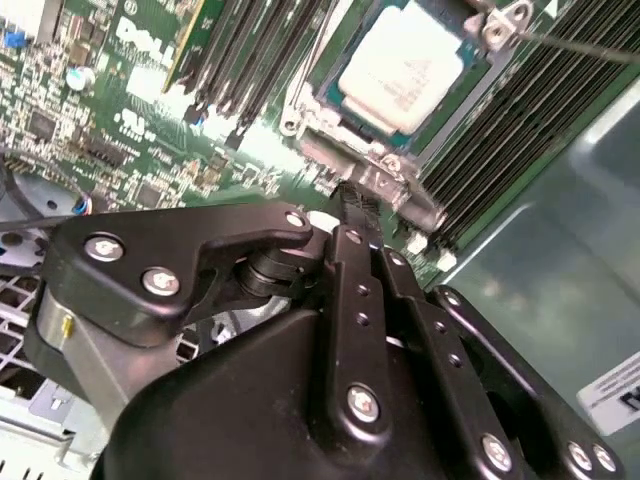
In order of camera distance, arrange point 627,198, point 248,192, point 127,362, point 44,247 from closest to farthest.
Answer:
point 127,362 < point 627,198 < point 248,192 < point 44,247

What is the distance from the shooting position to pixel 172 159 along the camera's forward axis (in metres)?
0.201

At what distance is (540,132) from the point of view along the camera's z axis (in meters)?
0.189

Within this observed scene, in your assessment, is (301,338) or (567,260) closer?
(301,338)

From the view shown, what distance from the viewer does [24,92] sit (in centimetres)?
18.5

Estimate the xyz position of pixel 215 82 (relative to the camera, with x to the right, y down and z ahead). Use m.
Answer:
(-0.046, -0.069, 0.176)

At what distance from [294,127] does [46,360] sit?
14.2 centimetres

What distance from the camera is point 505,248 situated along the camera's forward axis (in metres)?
0.200

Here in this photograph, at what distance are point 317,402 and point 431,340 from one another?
0.035 metres

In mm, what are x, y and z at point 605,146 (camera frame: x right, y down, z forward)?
(130, -42, 178)

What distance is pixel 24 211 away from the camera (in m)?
0.207

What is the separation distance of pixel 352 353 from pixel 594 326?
0.383 ft

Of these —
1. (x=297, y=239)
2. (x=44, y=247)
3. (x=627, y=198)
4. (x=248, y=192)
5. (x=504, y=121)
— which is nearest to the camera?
(x=297, y=239)

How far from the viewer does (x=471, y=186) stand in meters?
0.201

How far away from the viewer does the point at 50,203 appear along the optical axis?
229 millimetres

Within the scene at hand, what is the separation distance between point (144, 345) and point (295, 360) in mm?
27

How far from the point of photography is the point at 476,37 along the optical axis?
166 millimetres

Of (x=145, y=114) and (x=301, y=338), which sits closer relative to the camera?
(x=301, y=338)

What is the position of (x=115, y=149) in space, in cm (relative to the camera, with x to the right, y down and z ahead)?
(-10.2, -4.4, 19.8)

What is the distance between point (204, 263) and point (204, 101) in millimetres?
110

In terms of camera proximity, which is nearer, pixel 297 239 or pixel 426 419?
pixel 426 419

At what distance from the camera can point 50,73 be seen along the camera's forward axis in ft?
0.590

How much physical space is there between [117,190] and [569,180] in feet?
0.742
